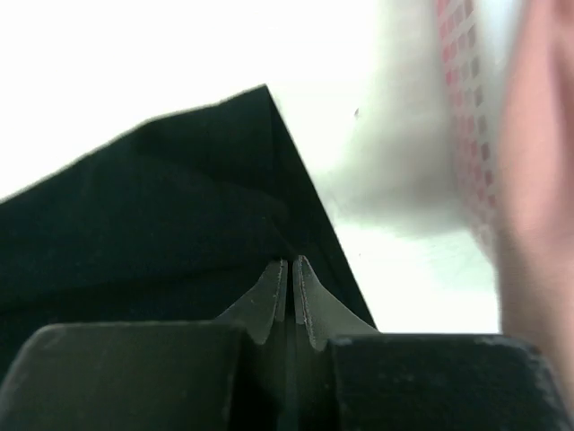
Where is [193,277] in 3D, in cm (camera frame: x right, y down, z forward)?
(-6.0, 3.4, 20.9)

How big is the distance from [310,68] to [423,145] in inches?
2.99

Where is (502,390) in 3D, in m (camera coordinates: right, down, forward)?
(0.018, 0.015, 0.031)

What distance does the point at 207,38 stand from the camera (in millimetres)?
178

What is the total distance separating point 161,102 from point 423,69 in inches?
5.53

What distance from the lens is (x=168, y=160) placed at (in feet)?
0.630

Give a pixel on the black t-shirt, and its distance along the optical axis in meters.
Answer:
(161, 206), 0.198 meters

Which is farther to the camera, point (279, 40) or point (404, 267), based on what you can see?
point (404, 267)

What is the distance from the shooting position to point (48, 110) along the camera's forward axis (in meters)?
0.180

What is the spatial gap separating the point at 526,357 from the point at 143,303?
0.704ft

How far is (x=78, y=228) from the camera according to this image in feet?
0.651

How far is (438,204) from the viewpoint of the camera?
207 millimetres

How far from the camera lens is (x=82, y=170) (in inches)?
7.47

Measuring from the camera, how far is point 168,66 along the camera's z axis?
179mm

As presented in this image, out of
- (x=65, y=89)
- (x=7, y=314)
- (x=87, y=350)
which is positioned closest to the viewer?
(x=87, y=350)

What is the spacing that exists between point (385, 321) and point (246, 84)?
6.40 inches

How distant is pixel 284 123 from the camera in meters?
0.190

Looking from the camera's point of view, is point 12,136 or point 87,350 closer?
point 87,350
